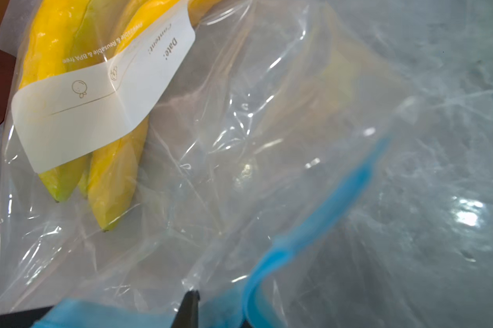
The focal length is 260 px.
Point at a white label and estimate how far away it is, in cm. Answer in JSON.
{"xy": [77, 110], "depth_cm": 16.7}
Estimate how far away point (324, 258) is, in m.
0.123
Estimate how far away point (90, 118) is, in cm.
16.9
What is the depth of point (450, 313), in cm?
9.8
